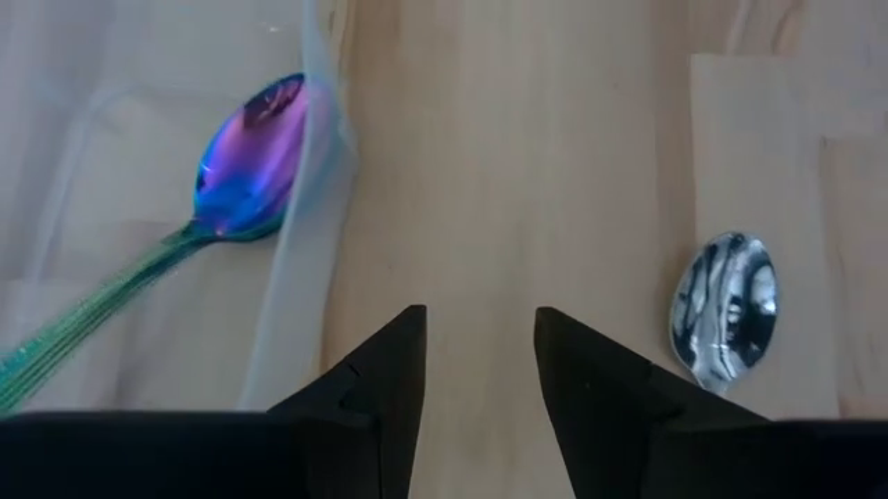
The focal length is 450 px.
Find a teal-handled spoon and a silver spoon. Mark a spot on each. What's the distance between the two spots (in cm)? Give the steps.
Teal-handled spoon: at (247, 168), depth ≈ 15.3 cm
Silver spoon: at (723, 319), depth ≈ 14.7 cm
Difference in the image plane ≈ 16.7 cm
Depth difference = 15.3 - 14.7 = 0.6 cm
Straight-line distance = √(difference in the image plane² + depth difference²) = √(16.7² + 0.6²) = 16.7 cm
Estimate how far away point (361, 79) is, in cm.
18.5
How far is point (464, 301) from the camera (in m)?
0.166
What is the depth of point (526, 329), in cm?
16.3
